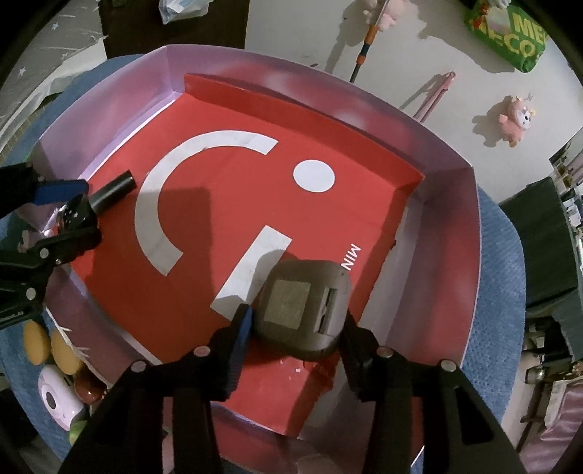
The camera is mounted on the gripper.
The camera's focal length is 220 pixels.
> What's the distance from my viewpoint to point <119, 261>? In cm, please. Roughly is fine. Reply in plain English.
Point <119, 261> is at a depth of 12 cm.
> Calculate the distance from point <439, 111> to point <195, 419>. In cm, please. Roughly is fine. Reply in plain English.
Point <439, 111> and point <195, 419> sit about 126 cm from each other.
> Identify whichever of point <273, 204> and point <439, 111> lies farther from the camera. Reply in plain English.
Checking point <273, 204> against point <439, 111>, the farther from the camera turns out to be point <439, 111>.
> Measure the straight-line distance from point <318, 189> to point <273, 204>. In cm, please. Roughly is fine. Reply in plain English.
The distance of point <318, 189> from point <273, 204> is about 4 cm.
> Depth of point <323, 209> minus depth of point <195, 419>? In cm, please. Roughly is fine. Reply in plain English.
Along the depth axis, point <323, 209> lies beyond point <195, 419> by 11 cm.
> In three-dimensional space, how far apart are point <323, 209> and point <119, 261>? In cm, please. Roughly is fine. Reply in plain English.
Taking depth into account, point <323, 209> and point <119, 261> are 15 cm apart.
